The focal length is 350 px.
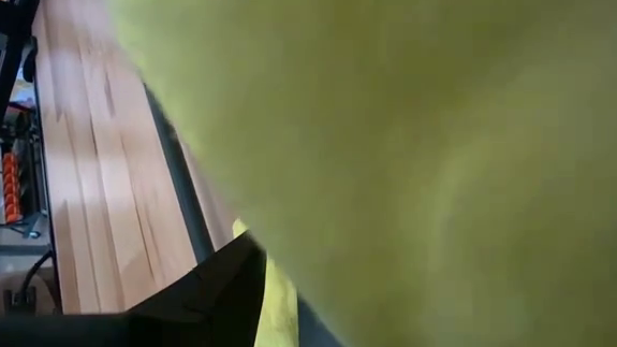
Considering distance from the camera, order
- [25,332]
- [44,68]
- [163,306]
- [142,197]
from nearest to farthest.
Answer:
1. [25,332]
2. [163,306]
3. [142,197]
4. [44,68]

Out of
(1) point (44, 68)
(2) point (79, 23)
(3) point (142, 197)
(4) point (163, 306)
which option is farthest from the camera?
(1) point (44, 68)

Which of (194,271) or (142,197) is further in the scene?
(142,197)

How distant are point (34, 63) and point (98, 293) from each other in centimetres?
35.0

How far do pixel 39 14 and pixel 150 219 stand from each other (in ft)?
1.316

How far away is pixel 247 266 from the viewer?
76 mm

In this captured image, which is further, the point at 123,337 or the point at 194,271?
the point at 194,271

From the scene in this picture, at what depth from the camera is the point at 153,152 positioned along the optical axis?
0.218 meters

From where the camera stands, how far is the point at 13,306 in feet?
1.007

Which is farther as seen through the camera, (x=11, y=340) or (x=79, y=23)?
(x=79, y=23)

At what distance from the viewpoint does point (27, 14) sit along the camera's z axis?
45.3 cm

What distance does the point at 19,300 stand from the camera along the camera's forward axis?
1.025 ft

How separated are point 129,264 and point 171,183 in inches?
3.02

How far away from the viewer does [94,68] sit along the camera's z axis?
294 millimetres

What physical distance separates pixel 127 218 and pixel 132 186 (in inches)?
0.92

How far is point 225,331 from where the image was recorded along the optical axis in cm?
6.2

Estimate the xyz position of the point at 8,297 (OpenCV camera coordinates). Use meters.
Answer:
(-0.283, 0.116, 0.314)

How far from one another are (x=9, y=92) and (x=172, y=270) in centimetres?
57.1

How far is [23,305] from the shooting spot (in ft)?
1.017

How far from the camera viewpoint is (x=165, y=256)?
202 mm

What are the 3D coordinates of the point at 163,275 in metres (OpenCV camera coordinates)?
(-0.086, 0.061, 0.203)

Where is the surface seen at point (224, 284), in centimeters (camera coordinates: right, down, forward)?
(-1.6, 2.1, 6.6)

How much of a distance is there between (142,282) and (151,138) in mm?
93
